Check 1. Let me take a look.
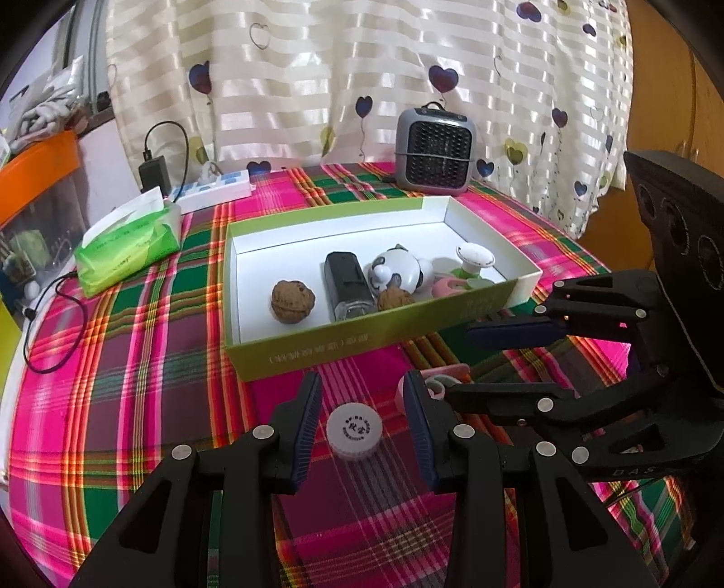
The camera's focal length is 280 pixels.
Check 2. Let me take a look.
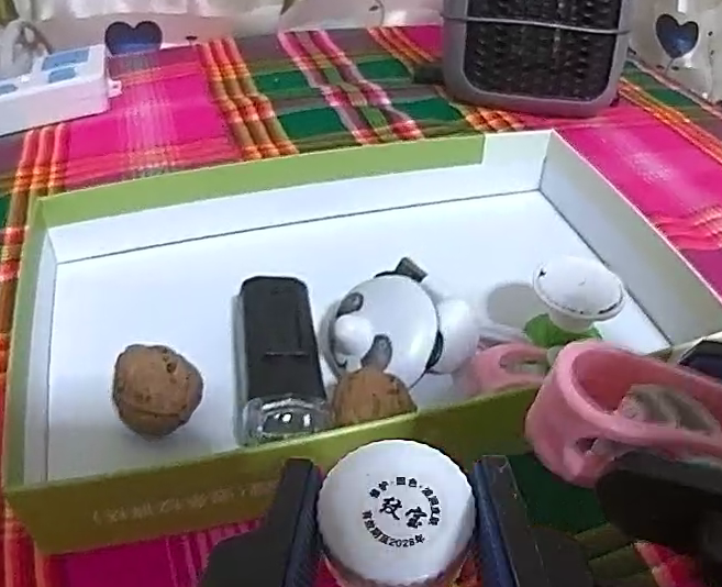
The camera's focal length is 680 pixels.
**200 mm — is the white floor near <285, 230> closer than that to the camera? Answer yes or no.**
no

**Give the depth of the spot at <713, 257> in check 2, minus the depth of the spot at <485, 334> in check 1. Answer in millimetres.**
157

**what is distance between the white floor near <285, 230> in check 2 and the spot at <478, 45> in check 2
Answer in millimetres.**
181

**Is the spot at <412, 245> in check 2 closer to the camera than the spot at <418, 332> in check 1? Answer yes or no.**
no

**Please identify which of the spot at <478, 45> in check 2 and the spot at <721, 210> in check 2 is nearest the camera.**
spot at <721, 210> in check 2

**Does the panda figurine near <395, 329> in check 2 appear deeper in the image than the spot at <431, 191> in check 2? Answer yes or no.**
no

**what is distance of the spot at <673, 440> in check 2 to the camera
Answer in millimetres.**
107

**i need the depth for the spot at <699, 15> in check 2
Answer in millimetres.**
566

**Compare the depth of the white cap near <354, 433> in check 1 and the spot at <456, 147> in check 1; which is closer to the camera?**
white cap near <354, 433> in check 1

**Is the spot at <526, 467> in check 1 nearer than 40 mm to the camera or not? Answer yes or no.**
no

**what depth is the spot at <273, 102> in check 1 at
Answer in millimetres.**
354

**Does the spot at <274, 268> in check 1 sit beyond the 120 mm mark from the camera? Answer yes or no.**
yes

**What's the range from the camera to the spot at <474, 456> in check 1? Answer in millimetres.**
65

